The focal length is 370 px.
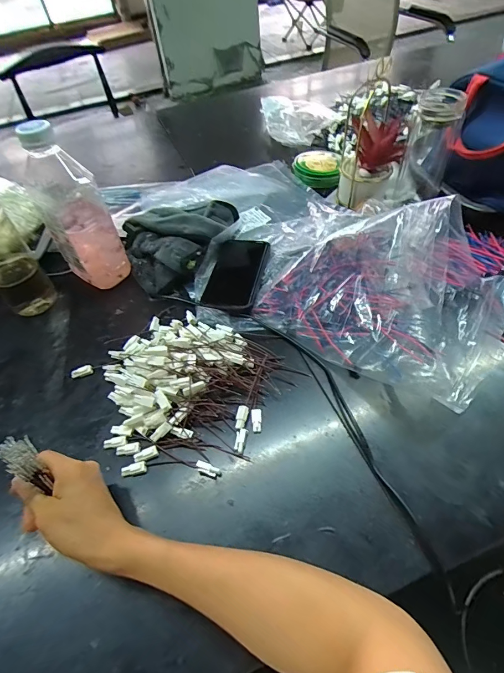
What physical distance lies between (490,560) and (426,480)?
837 millimetres

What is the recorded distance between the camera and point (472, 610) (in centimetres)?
90.4

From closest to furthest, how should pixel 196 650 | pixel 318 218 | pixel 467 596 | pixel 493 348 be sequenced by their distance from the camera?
pixel 196 650 < pixel 493 348 < pixel 318 218 < pixel 467 596

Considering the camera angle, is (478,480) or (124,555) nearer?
(124,555)

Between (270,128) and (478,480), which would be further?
(270,128)

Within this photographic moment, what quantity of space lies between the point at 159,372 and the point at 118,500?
5.50 inches

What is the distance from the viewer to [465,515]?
347 millimetres

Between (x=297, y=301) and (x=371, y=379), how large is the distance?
136 millimetres

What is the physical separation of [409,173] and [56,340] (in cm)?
61.4

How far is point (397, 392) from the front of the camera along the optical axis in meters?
0.43

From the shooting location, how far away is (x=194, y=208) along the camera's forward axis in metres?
0.69

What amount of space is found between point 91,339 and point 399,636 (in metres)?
0.46

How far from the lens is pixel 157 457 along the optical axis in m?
0.41

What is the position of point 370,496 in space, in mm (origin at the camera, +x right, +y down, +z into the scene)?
(115, 155, 364)

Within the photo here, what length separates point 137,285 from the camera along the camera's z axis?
59.3 cm

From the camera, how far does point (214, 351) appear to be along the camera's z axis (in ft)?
1.51

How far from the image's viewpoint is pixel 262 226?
64.5 centimetres

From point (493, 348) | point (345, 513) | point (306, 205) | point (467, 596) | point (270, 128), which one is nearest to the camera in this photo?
point (345, 513)

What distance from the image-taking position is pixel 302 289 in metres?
0.49

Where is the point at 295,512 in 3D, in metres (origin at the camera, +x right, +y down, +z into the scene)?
(0.042, 0.170, 0.362)

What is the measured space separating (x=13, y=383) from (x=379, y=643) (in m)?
0.49

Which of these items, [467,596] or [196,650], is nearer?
[196,650]

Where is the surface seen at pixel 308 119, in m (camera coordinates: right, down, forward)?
(0.133, -0.513, 0.887)
